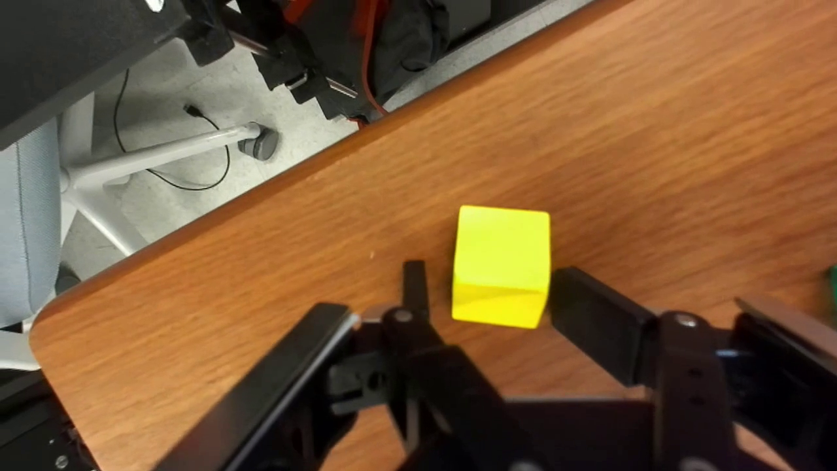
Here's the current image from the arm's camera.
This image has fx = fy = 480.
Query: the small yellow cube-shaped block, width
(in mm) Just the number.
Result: 29
